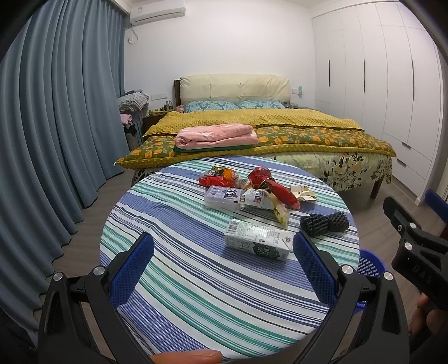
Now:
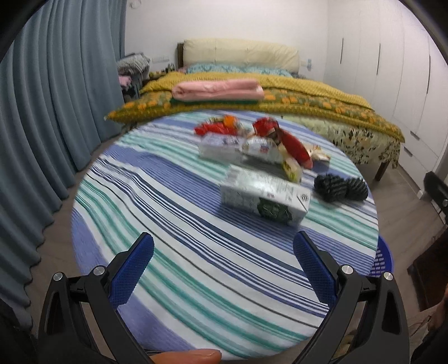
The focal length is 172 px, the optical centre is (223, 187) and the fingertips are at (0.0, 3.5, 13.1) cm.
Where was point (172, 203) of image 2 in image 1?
[187, 248]
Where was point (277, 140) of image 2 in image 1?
[268, 189]
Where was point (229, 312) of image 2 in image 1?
[235, 324]
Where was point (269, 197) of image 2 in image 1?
[260, 242]
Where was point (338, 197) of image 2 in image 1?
[321, 232]
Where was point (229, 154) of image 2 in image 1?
[229, 204]
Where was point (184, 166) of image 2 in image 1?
[193, 216]
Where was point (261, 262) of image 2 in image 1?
[258, 288]
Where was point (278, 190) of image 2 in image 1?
[267, 236]
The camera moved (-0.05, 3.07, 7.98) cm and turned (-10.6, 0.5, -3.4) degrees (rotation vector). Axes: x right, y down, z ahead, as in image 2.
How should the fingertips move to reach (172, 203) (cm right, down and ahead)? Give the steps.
Match in image 1: (187, 248)
Lens distortion: too large to triangulate
Estimated depth ≈ 25.8 cm
Right of the camera ≈ -7.9 cm
Down from the camera ≈ 2.6 cm
From the fingertips = (right, down, depth) - fingertips = (-7.9, 2.6, 25.8) - (0.0, 3.5, 13.1) = (-7.9, -0.9, 12.7) cm
Between the fingers? no
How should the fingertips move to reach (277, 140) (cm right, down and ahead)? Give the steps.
Match in image 1: (268, 189)
Lens distortion: too large to triangulate
Estimated depth ≈ 31.5 cm
Right of the camera ≈ 10.4 cm
Down from the camera ≈ -9.1 cm
From the fingertips = (right, down, depth) - fingertips = (10.4, -9.1, 31.5) - (0.0, 3.5, 13.1) = (10.4, -12.6, 18.4) cm
Between the fingers? no
